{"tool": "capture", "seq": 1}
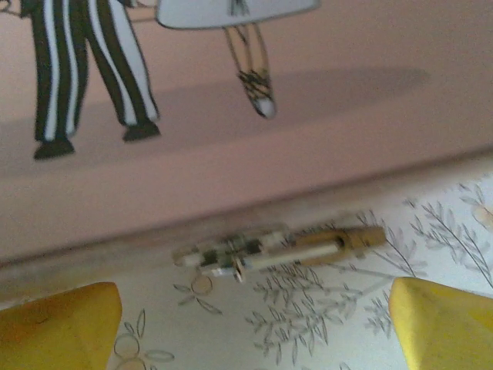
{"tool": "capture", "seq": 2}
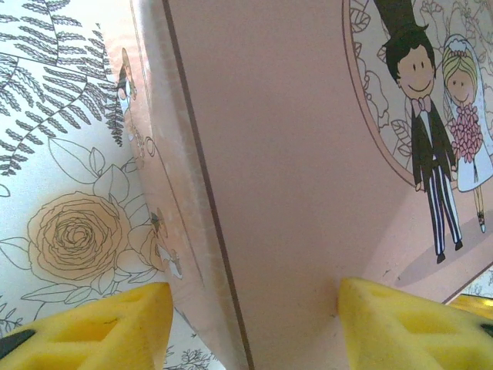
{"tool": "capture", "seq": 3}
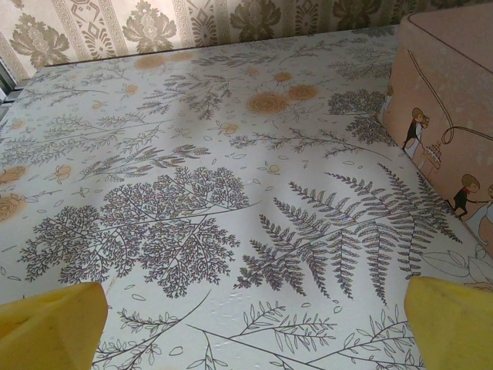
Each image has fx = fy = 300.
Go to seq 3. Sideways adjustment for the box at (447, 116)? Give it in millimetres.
124 millimetres right
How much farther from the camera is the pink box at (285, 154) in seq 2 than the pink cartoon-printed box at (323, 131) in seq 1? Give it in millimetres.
28 millimetres
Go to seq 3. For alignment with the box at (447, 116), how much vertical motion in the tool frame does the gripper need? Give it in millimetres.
29 millimetres up
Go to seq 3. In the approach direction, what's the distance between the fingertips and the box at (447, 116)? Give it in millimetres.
121 millimetres
